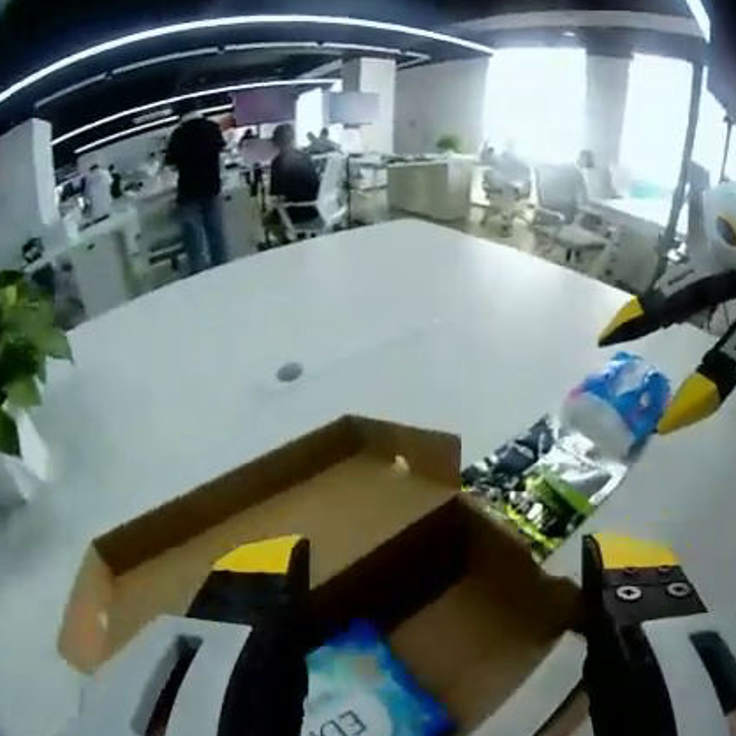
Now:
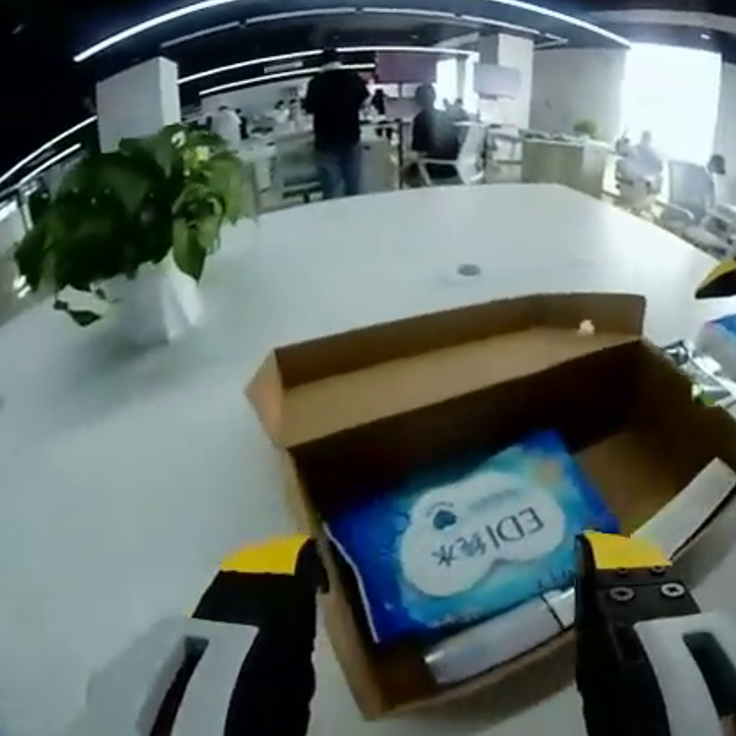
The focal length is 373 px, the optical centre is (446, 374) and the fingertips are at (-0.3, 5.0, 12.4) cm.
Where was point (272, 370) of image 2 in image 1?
[92, 569]
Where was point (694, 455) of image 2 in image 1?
[545, 622]
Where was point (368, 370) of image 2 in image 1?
[184, 548]
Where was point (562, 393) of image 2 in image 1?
[375, 574]
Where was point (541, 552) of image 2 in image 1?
out of view
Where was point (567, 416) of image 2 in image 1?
[388, 587]
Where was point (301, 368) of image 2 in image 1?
[125, 554]
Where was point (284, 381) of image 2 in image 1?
[111, 570]
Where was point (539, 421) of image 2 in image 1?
[350, 611]
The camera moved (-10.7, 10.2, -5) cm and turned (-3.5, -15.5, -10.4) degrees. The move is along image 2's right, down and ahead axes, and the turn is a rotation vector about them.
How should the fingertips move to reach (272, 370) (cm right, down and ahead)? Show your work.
In image 1: (92, 569)
Lens distortion: too large to triangulate
Depth by eye ≈ 28.5 cm
Right of the camera ≈ -14.5 cm
Down from the camera ≈ -0.3 cm
From the fingertips = (right, down, depth) − fingertips = (-14.5, -0.3, 28.5) − (-0.3, 5.0, 12.4) = (-14.2, -5.3, 16.1) cm
Would closing now pinch that exact spot? no
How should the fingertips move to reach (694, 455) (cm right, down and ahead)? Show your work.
In image 1: (545, 622)
Lens distortion: too large to triangulate
Depth by eye ≈ 25.3 cm
Right of the camera ≈ 20.5 cm
Down from the camera ≈ 6.7 cm
From the fingertips = (right, down, depth) − fingertips = (20.5, 6.7, 25.3) − (-0.3, 5.0, 12.4) = (20.8, 1.7, 12.9) cm
Would closing now pinch that exact spot? no
